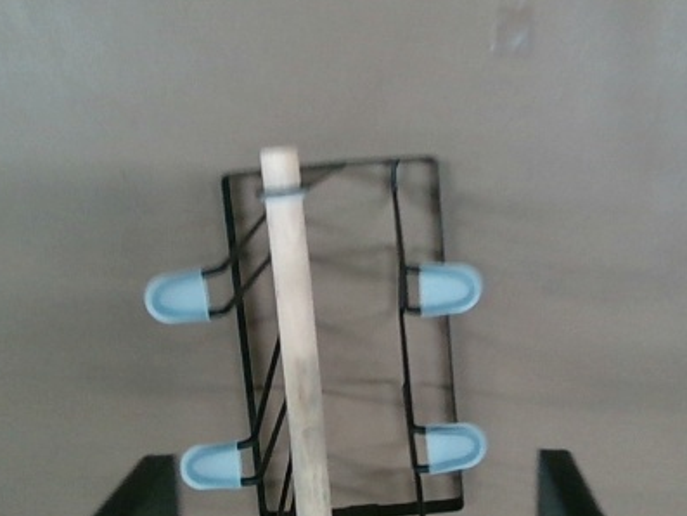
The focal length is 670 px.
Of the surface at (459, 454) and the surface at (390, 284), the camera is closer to the surface at (459, 454).
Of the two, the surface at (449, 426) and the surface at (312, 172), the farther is the surface at (312, 172).
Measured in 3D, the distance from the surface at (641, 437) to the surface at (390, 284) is 0.191 metres.
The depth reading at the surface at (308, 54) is 0.398 metres.
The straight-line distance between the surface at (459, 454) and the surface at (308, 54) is 0.244 metres.
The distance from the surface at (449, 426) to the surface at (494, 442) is 0.171 metres.
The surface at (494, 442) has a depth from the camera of 0.434 metres.
